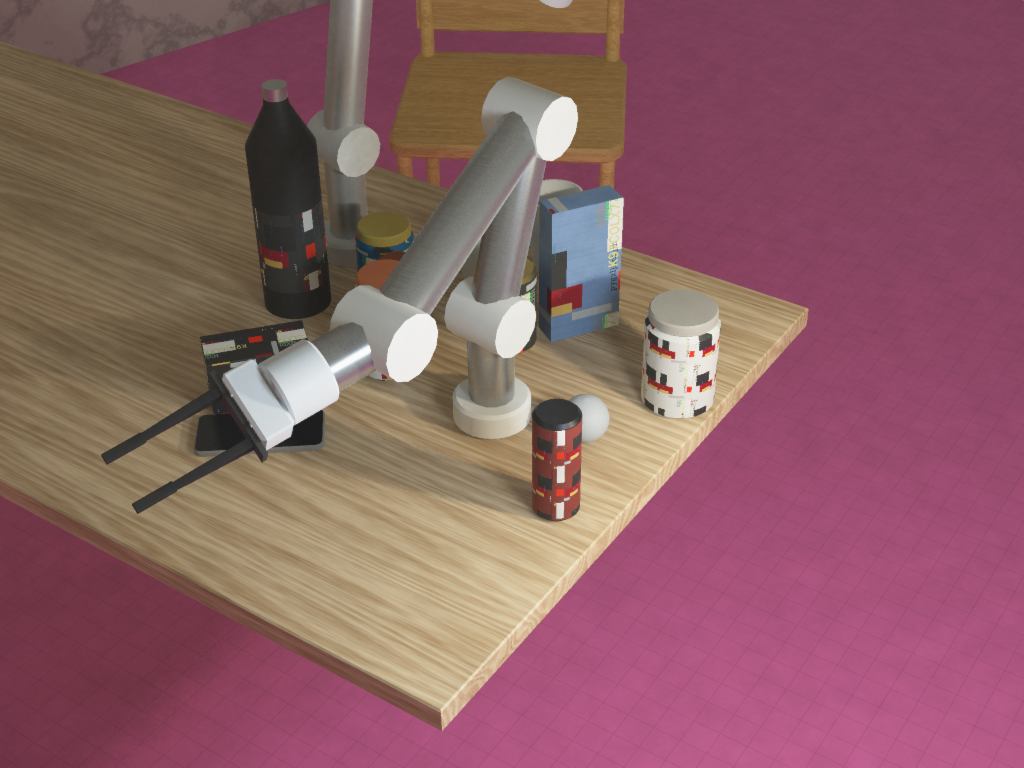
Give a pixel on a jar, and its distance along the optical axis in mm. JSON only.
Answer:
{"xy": [680, 354], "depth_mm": 1711}

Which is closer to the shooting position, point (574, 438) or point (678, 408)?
point (574, 438)

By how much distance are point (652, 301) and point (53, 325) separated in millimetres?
786

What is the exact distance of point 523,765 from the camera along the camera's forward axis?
2189 mm

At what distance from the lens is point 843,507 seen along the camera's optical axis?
264.0cm

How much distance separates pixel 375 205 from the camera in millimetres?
2185

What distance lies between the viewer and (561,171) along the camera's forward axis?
3631mm

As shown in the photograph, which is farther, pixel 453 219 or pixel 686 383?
pixel 686 383

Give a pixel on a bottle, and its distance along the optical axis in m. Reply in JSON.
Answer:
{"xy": [287, 208], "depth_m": 1.851}

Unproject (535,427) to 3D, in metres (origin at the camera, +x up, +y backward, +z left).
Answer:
(-0.045, -1.564, -0.025)

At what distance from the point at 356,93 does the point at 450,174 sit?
1704 millimetres

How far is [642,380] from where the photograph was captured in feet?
5.846

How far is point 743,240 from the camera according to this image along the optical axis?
336.7 centimetres

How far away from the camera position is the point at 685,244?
3.355 m

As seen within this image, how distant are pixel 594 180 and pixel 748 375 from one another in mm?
1814

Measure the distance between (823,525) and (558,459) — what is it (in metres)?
1.153

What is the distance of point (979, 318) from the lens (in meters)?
3.110

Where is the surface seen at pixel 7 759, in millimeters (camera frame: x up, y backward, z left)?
(-554, -2206, 744)

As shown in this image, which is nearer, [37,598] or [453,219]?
[453,219]
